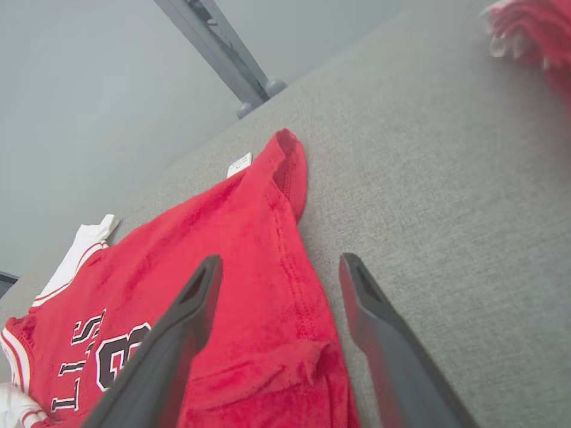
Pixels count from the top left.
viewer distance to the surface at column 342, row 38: 22.3 inches.
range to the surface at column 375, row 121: 9.2 inches.
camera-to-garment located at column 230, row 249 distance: 8.5 inches.
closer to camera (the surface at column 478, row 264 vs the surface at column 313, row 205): The surface at column 478, row 264.
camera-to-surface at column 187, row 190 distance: 13.1 inches.
